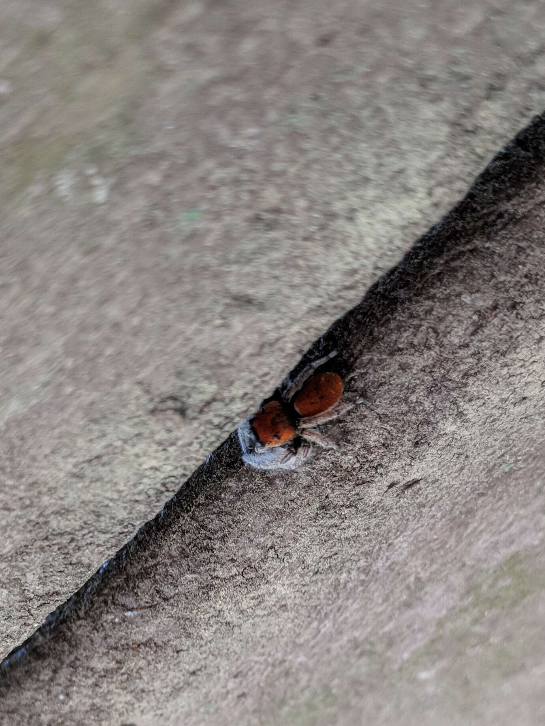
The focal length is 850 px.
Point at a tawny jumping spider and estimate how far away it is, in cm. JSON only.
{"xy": [294, 420], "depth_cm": 8.0}
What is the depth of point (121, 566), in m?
0.078
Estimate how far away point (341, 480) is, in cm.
7.6
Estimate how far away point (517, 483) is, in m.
0.088
